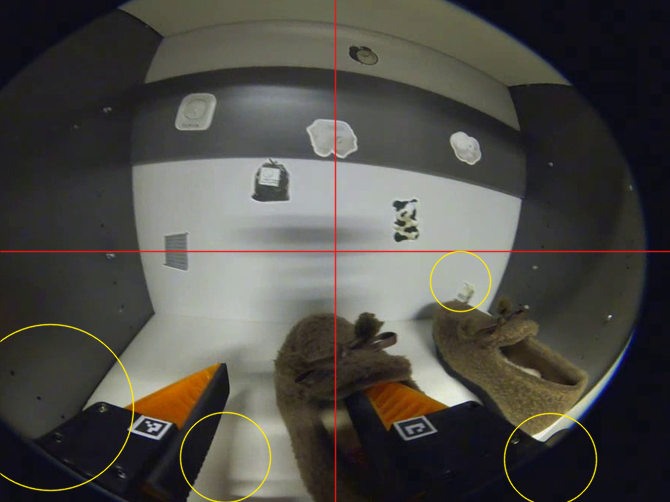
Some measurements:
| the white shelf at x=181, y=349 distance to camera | 194 mm |
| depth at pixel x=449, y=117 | 216 mm |
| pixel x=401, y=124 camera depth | 211 mm |
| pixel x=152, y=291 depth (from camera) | 224 mm |
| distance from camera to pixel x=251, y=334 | 248 mm |
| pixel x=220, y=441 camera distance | 105 mm |
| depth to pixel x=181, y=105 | 157 mm |
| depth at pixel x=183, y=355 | 186 mm |
